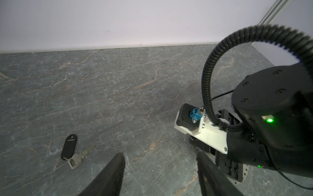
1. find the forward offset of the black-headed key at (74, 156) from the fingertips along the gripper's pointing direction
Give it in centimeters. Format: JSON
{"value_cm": 9}
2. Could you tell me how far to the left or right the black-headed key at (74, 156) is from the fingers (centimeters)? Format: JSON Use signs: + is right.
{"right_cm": -17}
